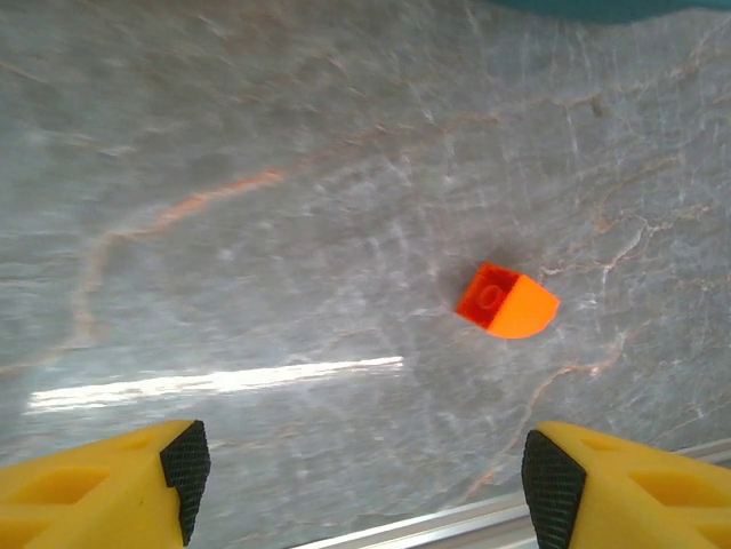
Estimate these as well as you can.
The surface at (595, 469) and the surface at (679, 303) differ in depth, and the closer of them is the surface at (595, 469).
The distance from the surface at (655, 416) to the surface at (636, 334) is 0.071 m.
The z-distance from the camera to the surface at (655, 416) is 0.311 m.
Of the surface at (613, 262) and the surface at (229, 389), the one nearer the lens is the surface at (229, 389).
The surface at (636, 334) lies at roughly 0.287 m from the camera.
From the look of it, the surface at (597, 262) is 0.264 m from the camera.
